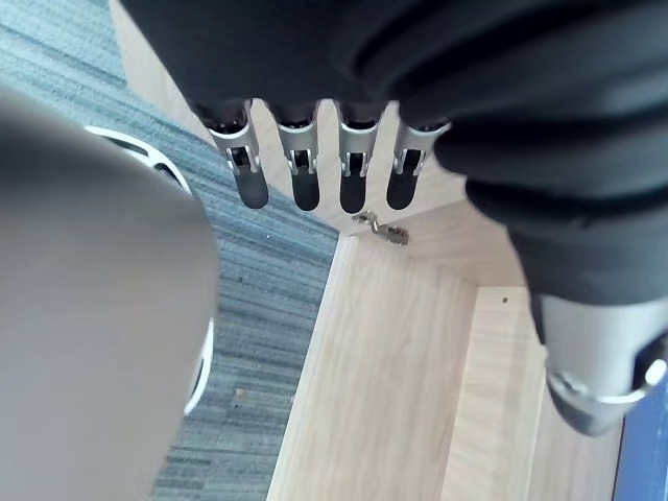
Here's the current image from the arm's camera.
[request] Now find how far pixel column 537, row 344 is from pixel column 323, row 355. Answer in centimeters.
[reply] 39.7
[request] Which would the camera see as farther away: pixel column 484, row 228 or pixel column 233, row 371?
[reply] pixel column 233, row 371
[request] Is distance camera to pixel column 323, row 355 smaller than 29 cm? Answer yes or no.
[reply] no
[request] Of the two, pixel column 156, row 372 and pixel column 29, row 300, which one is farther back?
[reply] pixel column 156, row 372
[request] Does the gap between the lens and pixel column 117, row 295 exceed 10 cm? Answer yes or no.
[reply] no
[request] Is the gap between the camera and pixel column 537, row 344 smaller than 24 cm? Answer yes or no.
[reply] no
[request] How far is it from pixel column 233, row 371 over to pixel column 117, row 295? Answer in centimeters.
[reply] 54.4
